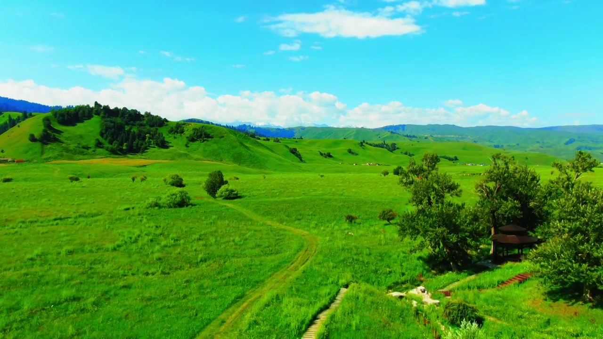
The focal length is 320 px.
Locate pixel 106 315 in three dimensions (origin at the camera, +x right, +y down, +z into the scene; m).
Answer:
(-14.08, 10.51, 23.12)

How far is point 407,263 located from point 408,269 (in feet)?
3.71

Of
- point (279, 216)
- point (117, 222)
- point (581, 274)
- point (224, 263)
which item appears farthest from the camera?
point (279, 216)

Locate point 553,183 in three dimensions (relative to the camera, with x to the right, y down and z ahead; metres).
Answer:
(36.02, 2.06, 45.88)

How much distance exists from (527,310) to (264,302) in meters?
21.9

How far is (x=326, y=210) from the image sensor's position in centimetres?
6053

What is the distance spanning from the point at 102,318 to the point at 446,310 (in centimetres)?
2496

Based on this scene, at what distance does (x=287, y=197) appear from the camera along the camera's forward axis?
70625mm

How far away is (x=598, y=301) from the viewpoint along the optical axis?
25.8 meters

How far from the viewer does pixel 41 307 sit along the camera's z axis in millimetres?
23594

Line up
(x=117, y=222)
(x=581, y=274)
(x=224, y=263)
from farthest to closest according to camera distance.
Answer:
(x=117, y=222) > (x=224, y=263) > (x=581, y=274)

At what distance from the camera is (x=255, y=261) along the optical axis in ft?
115

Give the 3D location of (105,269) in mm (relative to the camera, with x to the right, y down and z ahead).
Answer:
(-18949, 9645, 31047)

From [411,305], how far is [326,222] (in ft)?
93.0

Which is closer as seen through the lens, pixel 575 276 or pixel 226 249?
pixel 575 276

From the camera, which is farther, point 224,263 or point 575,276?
point 224,263

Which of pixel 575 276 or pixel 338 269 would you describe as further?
pixel 338 269

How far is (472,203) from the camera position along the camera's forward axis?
62.0 m

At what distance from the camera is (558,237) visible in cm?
2869

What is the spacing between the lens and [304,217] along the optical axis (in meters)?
55.9

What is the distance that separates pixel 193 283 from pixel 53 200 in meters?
47.4

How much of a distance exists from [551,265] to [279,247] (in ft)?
89.5

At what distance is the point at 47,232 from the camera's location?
1608 inches
